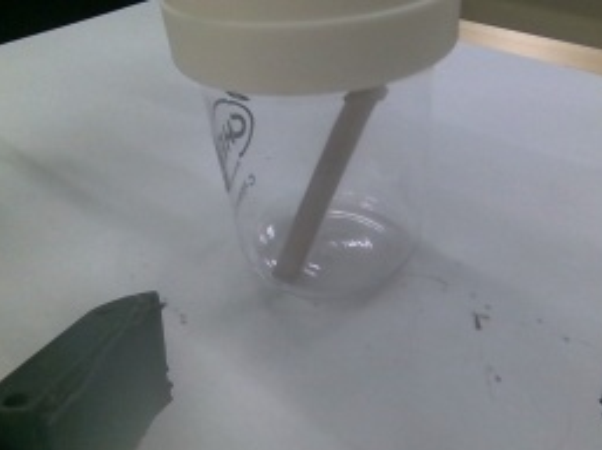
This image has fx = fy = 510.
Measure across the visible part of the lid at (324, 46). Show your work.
True span ~ 7.1 cm
Endpoints: (172, 46), (450, 46)
Span in the image = 450 - 172 = 278 px
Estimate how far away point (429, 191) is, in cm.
24.0
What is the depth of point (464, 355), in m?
0.170
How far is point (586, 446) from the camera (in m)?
0.145
